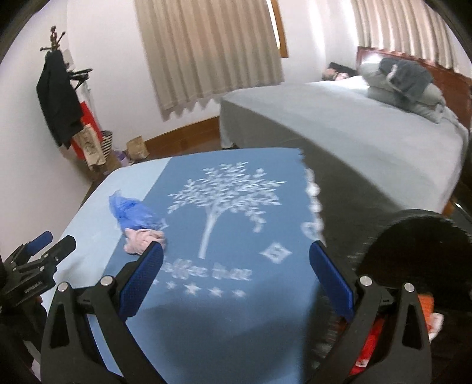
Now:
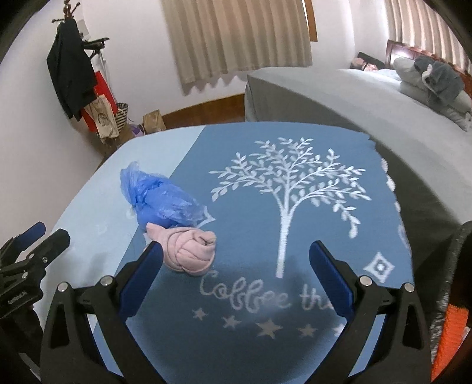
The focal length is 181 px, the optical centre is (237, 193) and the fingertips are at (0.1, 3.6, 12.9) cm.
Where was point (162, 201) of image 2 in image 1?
[135, 215]
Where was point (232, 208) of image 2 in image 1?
[179, 218]
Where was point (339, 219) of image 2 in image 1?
[248, 220]
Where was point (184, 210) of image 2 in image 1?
[148, 220]
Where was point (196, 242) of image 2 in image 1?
[152, 237]
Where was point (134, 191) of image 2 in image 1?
[118, 210]
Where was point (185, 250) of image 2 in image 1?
[145, 241]
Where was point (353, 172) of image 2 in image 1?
[272, 185]
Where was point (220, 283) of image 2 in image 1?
[166, 262]
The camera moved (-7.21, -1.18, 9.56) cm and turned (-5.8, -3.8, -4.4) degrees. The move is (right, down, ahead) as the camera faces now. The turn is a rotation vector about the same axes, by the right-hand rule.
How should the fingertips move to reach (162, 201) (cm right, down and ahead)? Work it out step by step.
Same point in image 1: (135, 215)
Lens distortion: too large to triangulate
Depth by eye ~ 17.1 cm
Right of the camera ~ -7.5 cm
Down from the camera ~ 0.8 cm
From the fingertips = (right, down, depth) - fingertips = (-7.5, 0.8, 17.1) - (0.1, 3.6, 12.9) = (-7.6, -2.8, 4.2) cm
Between the fingers? no
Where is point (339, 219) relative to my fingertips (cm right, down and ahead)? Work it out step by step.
Same point in image 1: (248, 220)
Lens distortion: too large to triangulate
Depth by eye ~ 16.2 cm
Right of the camera ~ 10.4 cm
Down from the camera ~ 2.6 cm
From the fingertips = (right, down, depth) - fingertips = (10.4, 2.6, 16.2) - (0.1, 3.6, 12.9) = (10.3, -1.0, 3.3) cm
Between the fingers? no
